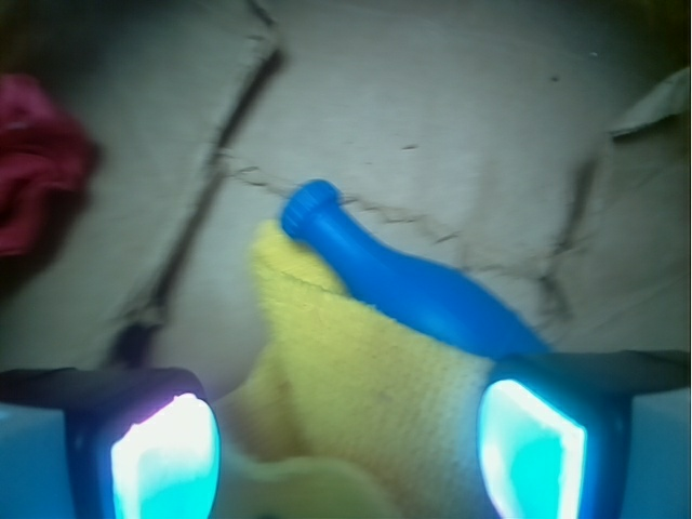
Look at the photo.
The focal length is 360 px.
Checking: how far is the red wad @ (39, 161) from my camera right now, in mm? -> Estimated at 95 mm.
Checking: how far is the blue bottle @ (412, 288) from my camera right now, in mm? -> Estimated at 78 mm.
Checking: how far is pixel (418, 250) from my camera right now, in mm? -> Estimated at 100 mm.
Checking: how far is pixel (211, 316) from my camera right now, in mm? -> Estimated at 101 mm.
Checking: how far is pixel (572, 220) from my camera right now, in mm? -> Estimated at 97 mm.
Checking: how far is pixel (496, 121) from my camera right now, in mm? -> Estimated at 104 mm.
